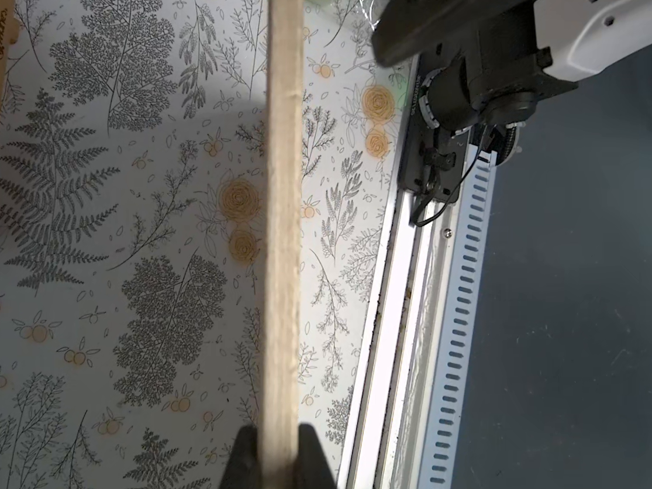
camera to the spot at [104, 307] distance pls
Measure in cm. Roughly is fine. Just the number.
32
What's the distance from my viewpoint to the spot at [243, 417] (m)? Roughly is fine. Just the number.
0.36
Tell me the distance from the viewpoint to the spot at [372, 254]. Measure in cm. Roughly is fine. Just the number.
42
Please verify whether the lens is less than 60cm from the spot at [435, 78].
Yes.
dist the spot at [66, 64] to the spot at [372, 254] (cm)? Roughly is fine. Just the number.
33
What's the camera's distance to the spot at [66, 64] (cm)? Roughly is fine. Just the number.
31
